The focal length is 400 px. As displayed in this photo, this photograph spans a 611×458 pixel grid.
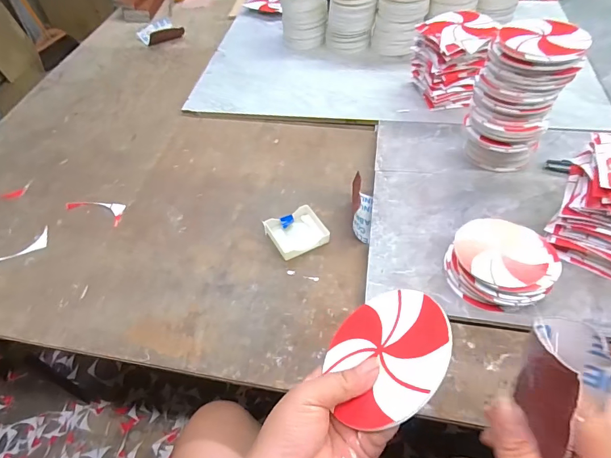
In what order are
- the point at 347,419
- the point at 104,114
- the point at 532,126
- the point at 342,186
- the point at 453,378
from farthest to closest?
1. the point at 104,114
2. the point at 342,186
3. the point at 532,126
4. the point at 453,378
5. the point at 347,419

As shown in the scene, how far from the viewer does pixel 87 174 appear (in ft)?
2.253

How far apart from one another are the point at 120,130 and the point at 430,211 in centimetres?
60.3

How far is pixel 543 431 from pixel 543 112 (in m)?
0.480

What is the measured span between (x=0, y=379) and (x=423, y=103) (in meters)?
1.331

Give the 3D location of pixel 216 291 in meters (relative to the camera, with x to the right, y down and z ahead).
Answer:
(-0.122, 0.086, 0.529)

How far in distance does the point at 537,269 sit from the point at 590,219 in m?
0.097

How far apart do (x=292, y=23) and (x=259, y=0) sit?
0.256 m

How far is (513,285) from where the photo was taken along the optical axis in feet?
1.465

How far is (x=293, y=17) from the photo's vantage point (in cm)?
90.2

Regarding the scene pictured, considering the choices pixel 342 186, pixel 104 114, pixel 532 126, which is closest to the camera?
pixel 532 126

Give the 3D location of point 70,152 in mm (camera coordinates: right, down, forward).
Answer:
(-449, -146, 731)

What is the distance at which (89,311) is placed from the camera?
1.666 feet

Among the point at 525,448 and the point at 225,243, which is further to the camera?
the point at 225,243

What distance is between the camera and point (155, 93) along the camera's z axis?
0.871 meters

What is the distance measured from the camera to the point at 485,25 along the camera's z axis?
70.6 centimetres

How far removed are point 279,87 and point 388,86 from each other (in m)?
0.219

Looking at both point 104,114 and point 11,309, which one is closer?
point 11,309

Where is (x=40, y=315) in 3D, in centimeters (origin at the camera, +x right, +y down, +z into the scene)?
(-36.1, 11.7, 50.7)

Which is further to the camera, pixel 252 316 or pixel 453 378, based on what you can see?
pixel 252 316

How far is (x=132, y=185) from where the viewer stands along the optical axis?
0.673 m

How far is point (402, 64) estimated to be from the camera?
866 millimetres

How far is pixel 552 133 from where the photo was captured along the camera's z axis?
712 mm
